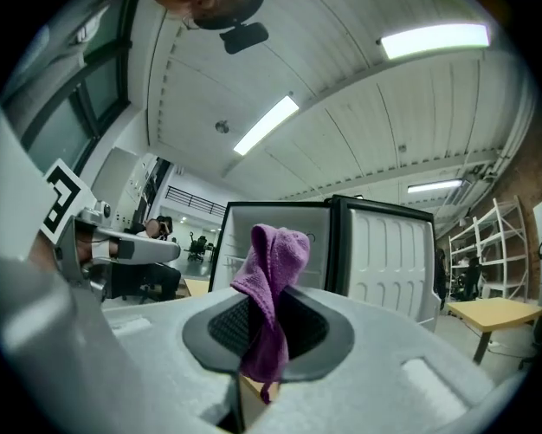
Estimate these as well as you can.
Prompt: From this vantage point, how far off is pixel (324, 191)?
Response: Roughly 301.8 cm.

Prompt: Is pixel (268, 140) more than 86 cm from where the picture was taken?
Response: Yes.

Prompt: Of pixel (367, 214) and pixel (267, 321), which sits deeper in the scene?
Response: The farther one is pixel (367, 214).

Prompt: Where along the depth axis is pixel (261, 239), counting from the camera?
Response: Close to 9.9 cm.

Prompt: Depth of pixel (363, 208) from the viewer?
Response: 29.7 cm from the camera.

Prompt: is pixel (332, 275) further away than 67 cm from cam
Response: No.

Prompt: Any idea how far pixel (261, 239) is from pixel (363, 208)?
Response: Around 31.9 cm, point to point.

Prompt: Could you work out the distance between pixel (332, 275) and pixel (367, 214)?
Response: My estimate is 17.9 cm.

